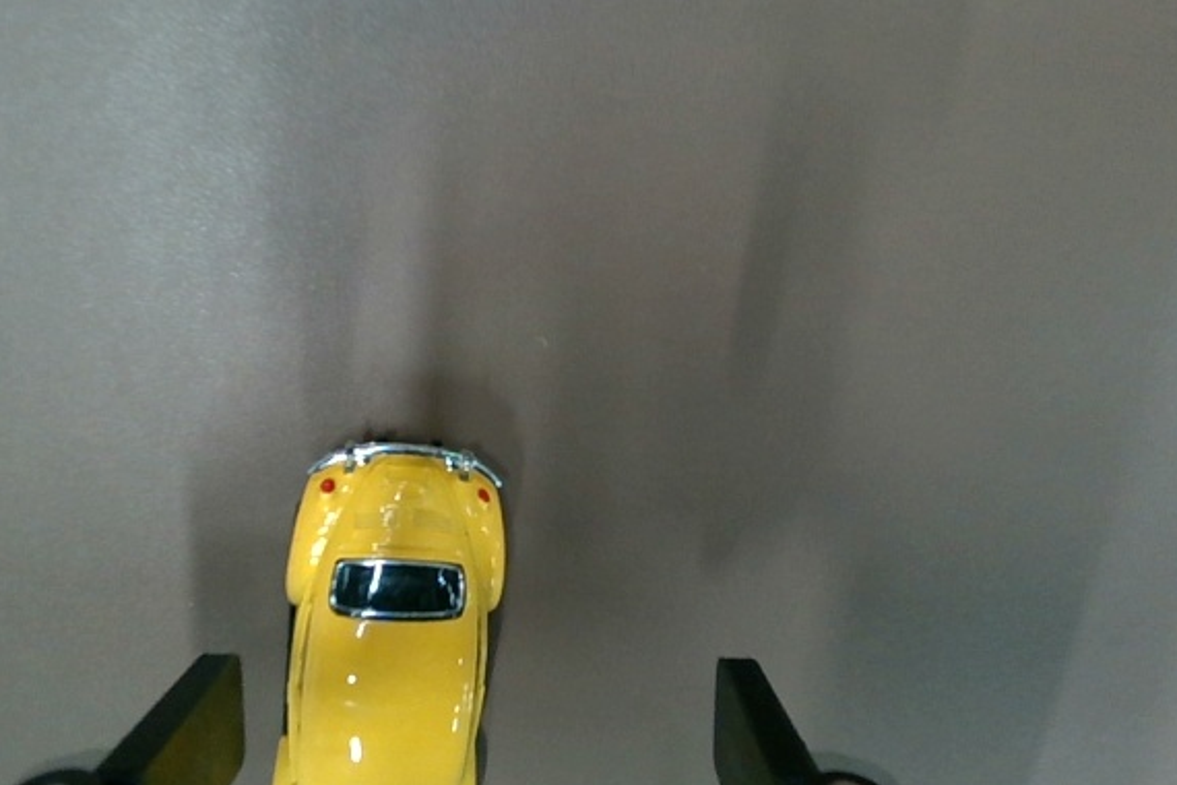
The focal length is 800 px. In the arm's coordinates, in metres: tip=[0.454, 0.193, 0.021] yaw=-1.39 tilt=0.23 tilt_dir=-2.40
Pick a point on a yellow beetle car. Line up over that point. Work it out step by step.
Yellow beetle car: pixel (385, 682)
Going straight down, the gripper lands at: (482, 673)
Gap right in the picture ≈ -0.019 m
Gap up in the picture ≈ 0.008 m
Picture right, in the arm's axes = (cos(yaw), sin(yaw)) = (cos(-1.39), sin(-1.39)) = (0.180, -0.984)
Picture up, in the arm's axes = (-sin(yaw), cos(yaw)) = (0.984, 0.180)
Move = gap right × picture right + gap up × picture up = -0.019 × (0.180, -0.984) + 0.008 × (0.984, 0.180) = (0.004, 0.020) m
New position = tip + move = (0.454, 0.193) + (0.004, 0.020) = (0.458, 0.213) m
Length of the move = √(0.004² + 0.020²) = 0.02040 m
Lined up before moving (within 0.02 m)? 0.02040 ≥ 0.02, so no
